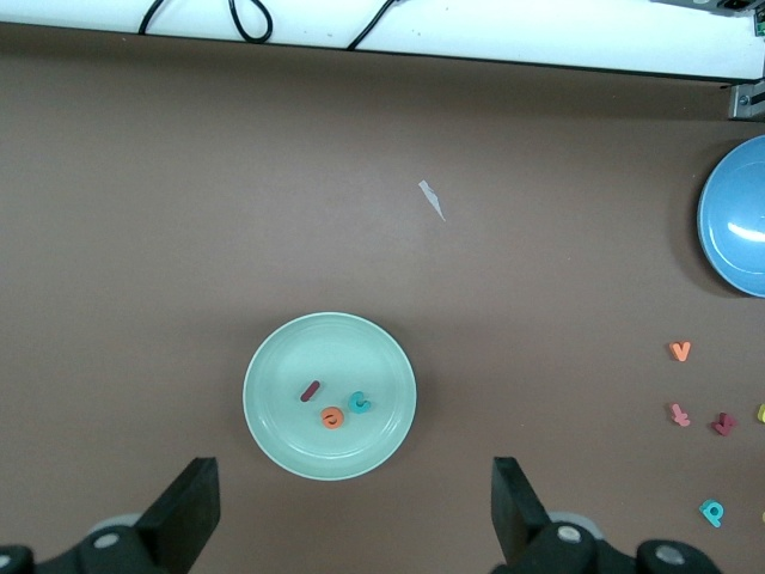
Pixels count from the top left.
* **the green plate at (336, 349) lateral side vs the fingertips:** Left
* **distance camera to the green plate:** 55 cm
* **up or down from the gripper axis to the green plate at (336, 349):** Down
